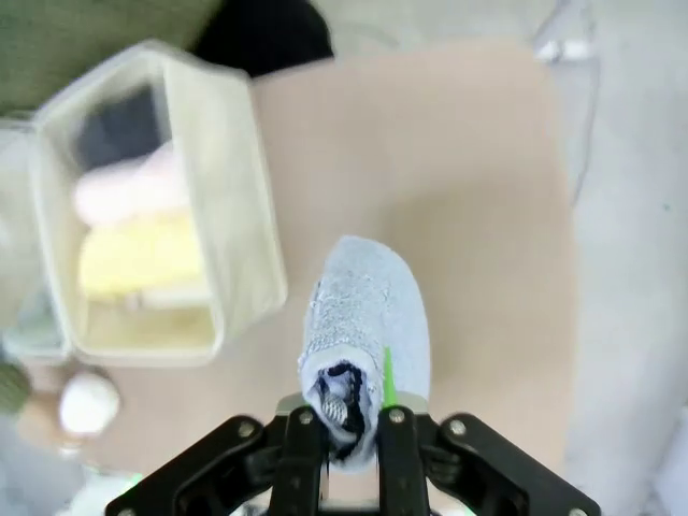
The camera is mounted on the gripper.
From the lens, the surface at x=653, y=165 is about 106.1 centimetres away.
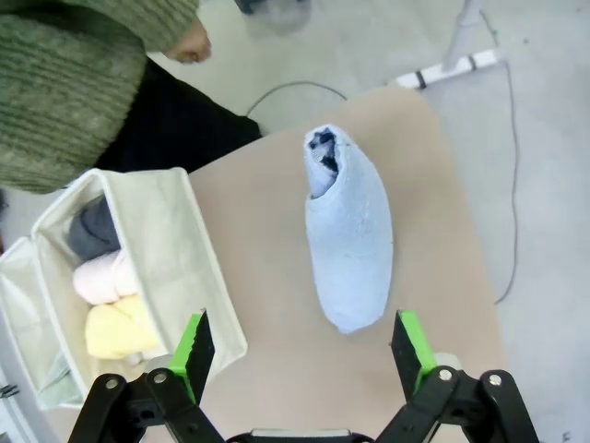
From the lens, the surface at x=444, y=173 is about 34.8 centimetres away.
